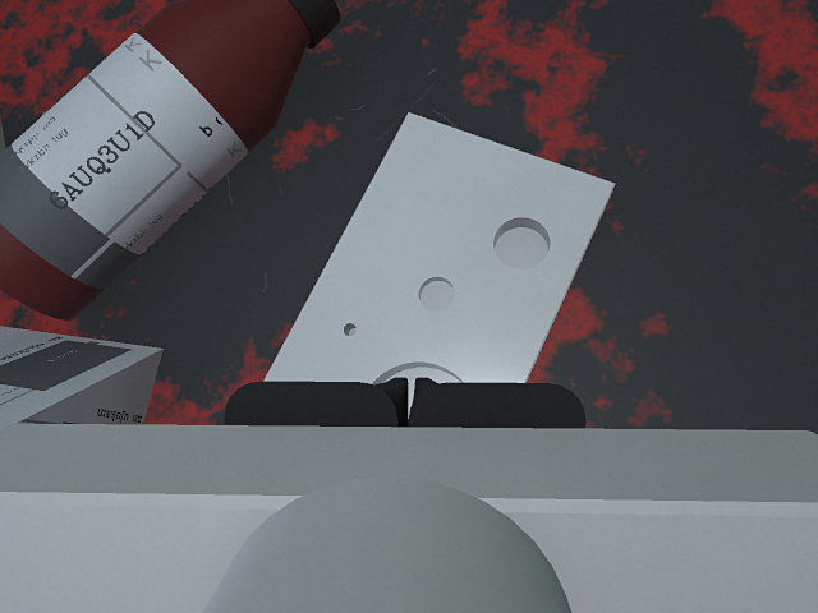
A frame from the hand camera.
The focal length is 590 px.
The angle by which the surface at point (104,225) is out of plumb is 24°.
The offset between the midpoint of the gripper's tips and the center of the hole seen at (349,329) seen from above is 3.8 cm.
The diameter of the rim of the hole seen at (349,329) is 0.4 cm.
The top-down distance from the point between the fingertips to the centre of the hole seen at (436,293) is 4.0 cm.
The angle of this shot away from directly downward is 18°.
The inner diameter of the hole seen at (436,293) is 1.2 cm.
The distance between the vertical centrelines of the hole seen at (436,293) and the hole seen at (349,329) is 3.0 cm.
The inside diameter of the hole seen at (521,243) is 1.8 cm.
